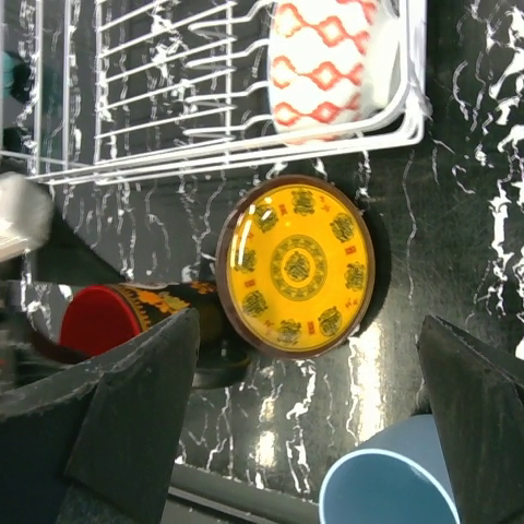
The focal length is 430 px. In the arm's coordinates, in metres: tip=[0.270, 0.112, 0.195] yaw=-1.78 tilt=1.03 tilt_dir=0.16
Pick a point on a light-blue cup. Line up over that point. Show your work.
Light-blue cup: pixel (388, 491)
Spot straight below the gripper: (438, 304)
Gap right in the picture ≈ -0.020 m
Gap up in the picture ≈ -0.117 m
Picture right, in the arm's axes = (cos(yaw), sin(yaw)) = (cos(-1.78), sin(-1.78)) = (-0.208, -0.978)
Picture up, in the arm's axes = (-sin(yaw), cos(yaw)) = (0.978, -0.208)
Move = gap right × picture right + gap up × picture up = -0.020 × (-0.208, -0.978) + (-0.117) × (0.978, -0.208) = (-0.110, 0.044) m
New position = tip + move = (0.270, 0.112) + (-0.110, 0.044) = (0.160, 0.156) m
Distance to move = √((-0.110)² + 0.044²) = 0.118 m
Lined up before the move (within 0.02 m)? 0.118 ≥ 0.02, so no
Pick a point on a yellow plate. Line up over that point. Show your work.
Yellow plate: pixel (298, 265)
Spot straight below the gripper: (438, 304)
Gap right in the picture ≈ -0.114 m
Gap up in the picture ≈ 0.031 m
Picture right, in the arm's axes = (cos(yaw), sin(yaw)) = (cos(-1.78), sin(-1.78)) = (-0.208, -0.978)
Picture up, in the arm's axes = (-sin(yaw), cos(yaw)) = (0.978, -0.208)
Move = gap right × picture right + gap up × picture up = -0.114 × (-0.208, -0.978) + 0.031 × (0.978, -0.208) = (0.054, 0.105) m
New position = tip + move = (0.270, 0.112) + (0.054, 0.105) = (0.324, 0.217) m
Distance to move = √(0.054² + 0.105²) = 0.118 m
Lined up before the move (within 0.02 m)? 0.118 ≥ 0.02, so no
